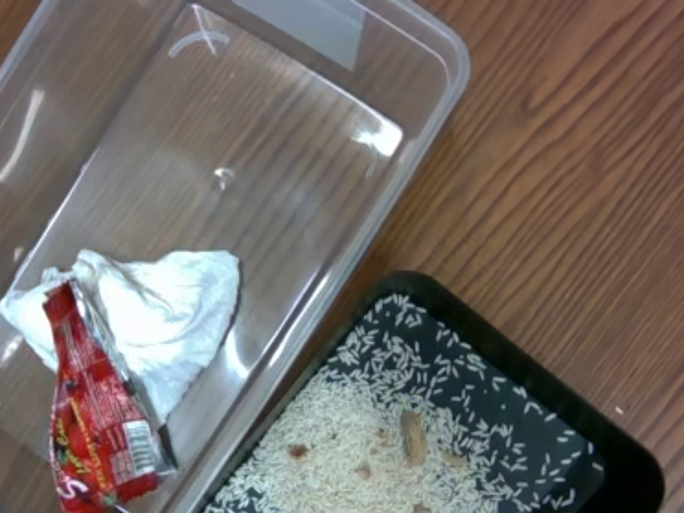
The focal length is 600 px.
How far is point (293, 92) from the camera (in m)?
0.362
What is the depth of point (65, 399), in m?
0.334
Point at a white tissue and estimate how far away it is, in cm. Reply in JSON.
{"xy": [164, 300], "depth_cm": 34.7}
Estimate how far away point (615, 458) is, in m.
0.332
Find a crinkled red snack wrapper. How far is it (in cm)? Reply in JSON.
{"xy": [107, 456], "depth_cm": 34.3}
